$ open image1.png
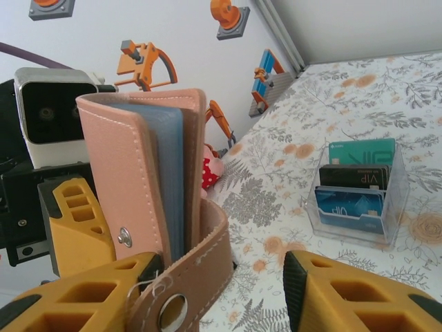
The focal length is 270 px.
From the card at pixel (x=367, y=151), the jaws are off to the left as seen in the photo.
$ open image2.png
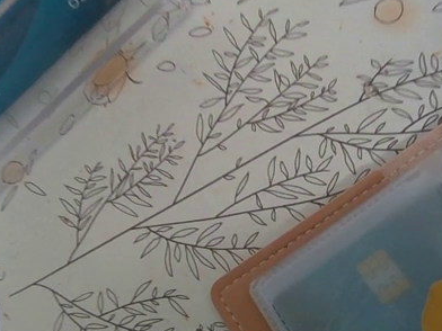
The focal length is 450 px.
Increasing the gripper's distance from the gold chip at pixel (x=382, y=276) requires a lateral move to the left.
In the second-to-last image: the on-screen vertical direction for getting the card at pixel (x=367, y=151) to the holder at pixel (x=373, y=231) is down
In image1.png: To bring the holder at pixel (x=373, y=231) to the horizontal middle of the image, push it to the left.
